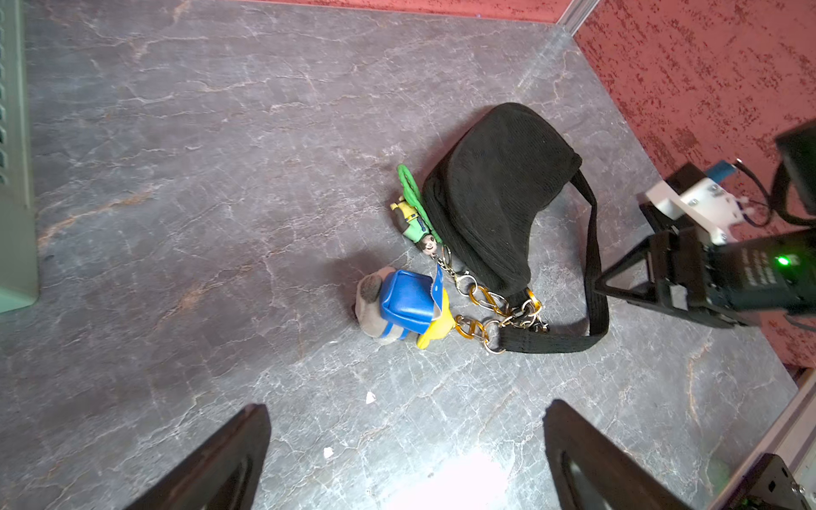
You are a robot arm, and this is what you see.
Question: How much more forward travel do the fingers need to be level with the decoration at (406, 304)?
Answer: about 118 millimetres

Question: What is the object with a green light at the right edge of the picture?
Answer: A black robot arm or gripper

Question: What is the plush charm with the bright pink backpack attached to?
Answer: Its backpack is blue, not pink; it's by the bag's metal rings.

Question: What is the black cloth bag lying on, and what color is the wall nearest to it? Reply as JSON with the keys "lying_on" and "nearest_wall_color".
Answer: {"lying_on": "gray marble-patterned surface", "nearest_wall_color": "red"}

Question: How much do the fingers need to go left or right to get in line with the decoration at (406, 304)?
Answer: right: 1 millimetre

